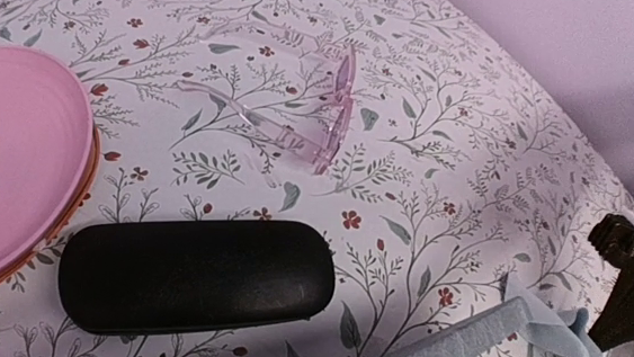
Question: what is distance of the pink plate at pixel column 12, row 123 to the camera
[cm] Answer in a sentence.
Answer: In this image, the depth of the pink plate at pixel column 12, row 123 is roughly 22.7 centimeters.

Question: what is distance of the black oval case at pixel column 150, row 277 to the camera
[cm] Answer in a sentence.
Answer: In this image, the depth of the black oval case at pixel column 150, row 277 is roughly 18.9 centimeters.

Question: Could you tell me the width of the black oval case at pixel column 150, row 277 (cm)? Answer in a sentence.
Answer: A gripper closing on the black oval case at pixel column 150, row 277 needs an opening of about 5.9 centimeters.

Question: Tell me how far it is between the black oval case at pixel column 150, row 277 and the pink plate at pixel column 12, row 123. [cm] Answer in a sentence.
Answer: The segment joining the black oval case at pixel column 150, row 277 and the pink plate at pixel column 12, row 123 has a length of 16.4 centimeters.

